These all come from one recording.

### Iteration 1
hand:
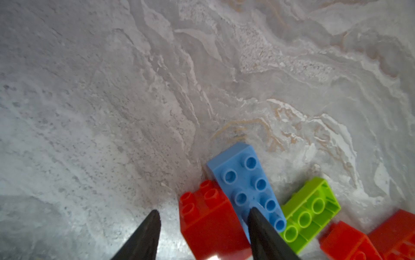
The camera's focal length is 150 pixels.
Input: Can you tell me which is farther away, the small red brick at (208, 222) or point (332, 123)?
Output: Point (332, 123).

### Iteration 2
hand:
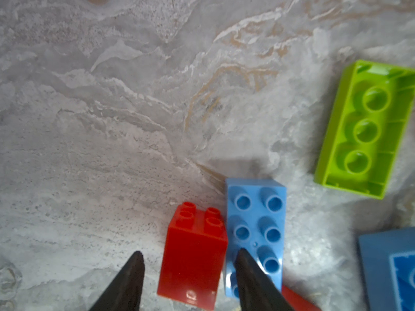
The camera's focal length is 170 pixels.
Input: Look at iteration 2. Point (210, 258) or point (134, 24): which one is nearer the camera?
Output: Point (210, 258).
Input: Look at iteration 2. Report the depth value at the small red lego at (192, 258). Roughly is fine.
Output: 4 in.

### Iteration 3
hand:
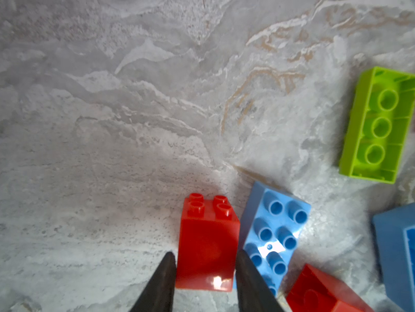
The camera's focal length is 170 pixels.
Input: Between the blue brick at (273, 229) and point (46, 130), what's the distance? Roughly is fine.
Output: 6 in.
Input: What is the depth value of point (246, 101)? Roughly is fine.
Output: 5 in.
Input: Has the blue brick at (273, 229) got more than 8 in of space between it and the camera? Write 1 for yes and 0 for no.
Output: 0

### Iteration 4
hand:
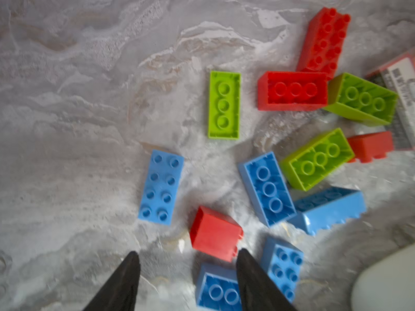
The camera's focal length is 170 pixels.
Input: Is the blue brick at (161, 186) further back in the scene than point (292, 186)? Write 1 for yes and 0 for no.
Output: 0
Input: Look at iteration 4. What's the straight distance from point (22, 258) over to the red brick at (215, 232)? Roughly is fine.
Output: 8 in.
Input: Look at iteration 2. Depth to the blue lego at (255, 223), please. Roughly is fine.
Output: 4 in.
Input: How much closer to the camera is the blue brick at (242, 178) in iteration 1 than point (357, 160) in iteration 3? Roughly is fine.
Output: 1 in.
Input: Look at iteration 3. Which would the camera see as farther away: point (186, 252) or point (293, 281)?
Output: Point (293, 281).
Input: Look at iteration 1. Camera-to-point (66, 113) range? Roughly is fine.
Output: 4 in.
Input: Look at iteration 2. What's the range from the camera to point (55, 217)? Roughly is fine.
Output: 5 in.
